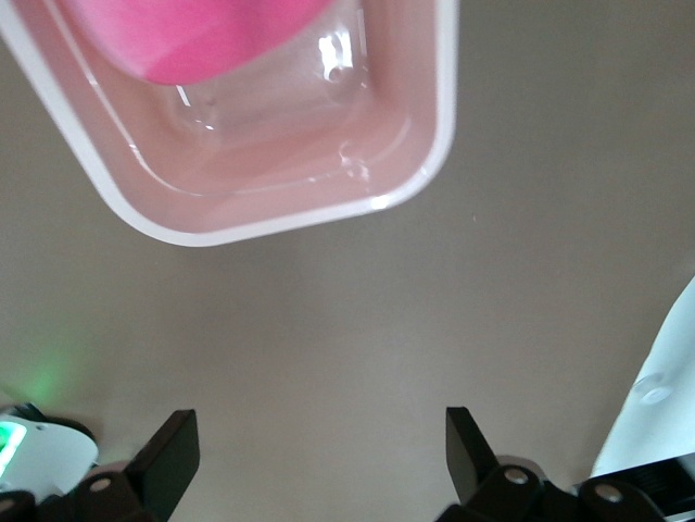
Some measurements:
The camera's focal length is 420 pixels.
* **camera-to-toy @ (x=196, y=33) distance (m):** 0.274
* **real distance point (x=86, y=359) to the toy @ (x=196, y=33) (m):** 0.453
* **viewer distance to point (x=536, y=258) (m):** 0.563
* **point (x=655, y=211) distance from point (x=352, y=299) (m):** 0.414
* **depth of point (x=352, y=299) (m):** 0.554
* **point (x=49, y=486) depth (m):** 0.554
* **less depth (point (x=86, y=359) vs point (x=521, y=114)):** point (x=521, y=114)
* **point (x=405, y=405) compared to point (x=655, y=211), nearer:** point (x=655, y=211)
